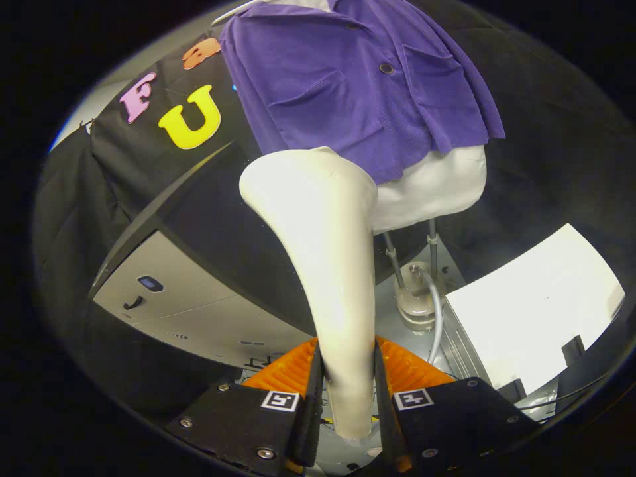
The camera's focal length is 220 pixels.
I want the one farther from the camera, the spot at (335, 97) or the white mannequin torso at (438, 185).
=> white mannequin torso at (438, 185)
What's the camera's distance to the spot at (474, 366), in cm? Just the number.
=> 32.1
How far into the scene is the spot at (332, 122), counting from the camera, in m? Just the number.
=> 0.269
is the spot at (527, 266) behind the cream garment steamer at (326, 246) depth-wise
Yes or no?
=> Yes
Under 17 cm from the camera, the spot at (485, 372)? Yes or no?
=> No
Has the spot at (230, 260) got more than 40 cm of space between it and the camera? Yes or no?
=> No
